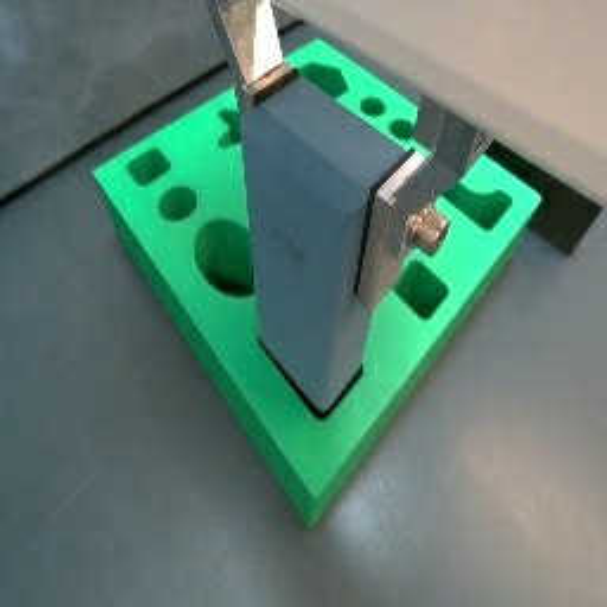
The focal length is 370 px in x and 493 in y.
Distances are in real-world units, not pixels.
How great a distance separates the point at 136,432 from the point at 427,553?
0.584ft

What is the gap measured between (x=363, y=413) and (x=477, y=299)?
0.130 metres

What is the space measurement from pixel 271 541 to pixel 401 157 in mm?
164

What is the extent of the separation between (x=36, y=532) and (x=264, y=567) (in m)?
0.126

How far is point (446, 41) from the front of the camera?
0.207 feet

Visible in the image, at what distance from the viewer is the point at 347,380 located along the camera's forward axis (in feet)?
0.596

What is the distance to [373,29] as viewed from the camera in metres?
0.072

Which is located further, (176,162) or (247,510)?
(176,162)

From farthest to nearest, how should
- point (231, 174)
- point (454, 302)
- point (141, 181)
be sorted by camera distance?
point (141, 181) > point (231, 174) > point (454, 302)

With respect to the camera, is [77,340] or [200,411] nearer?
[200,411]

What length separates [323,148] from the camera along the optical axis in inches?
4.57

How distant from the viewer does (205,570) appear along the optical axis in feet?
0.640

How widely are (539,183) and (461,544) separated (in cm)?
22.1

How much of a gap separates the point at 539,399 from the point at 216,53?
15.67 inches

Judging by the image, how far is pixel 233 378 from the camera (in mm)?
192

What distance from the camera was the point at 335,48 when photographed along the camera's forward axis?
1.481ft

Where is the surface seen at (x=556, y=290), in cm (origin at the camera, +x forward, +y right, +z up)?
(28.6, 20.2, 0.9)

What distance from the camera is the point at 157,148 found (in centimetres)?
27.6

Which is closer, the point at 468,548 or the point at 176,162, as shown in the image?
the point at 468,548

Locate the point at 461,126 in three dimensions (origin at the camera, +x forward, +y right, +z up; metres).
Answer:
(0.086, 0.038, 0.031)

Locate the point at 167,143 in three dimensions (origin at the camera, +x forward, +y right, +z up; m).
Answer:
(0.278, -0.097, 0.092)

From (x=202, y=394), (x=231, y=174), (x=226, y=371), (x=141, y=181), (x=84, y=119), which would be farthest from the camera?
(x=84, y=119)

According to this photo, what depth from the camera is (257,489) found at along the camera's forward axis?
0.704 feet
